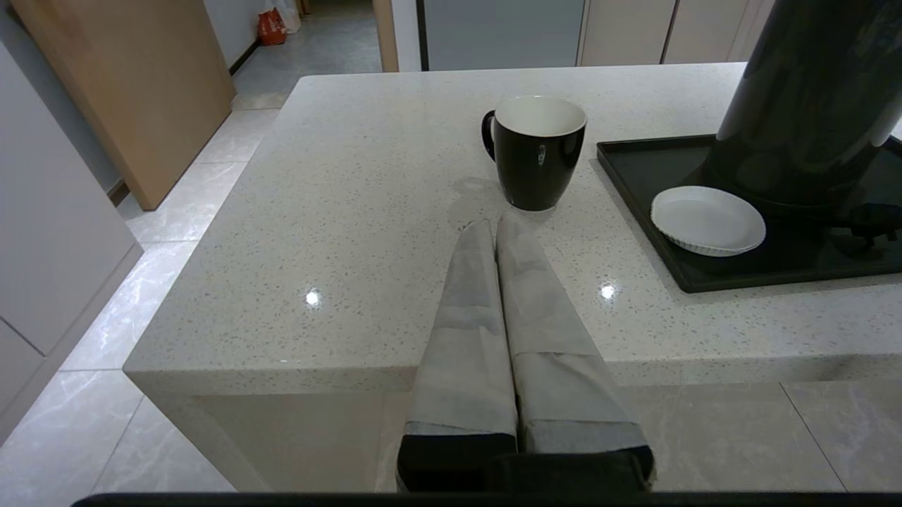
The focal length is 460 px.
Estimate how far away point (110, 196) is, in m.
1.806
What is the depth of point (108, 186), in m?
1.795
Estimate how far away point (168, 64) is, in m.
2.078
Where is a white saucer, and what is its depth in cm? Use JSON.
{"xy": [702, 217], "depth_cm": 46.1}
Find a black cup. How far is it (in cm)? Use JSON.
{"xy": [533, 148], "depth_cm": 42.4}
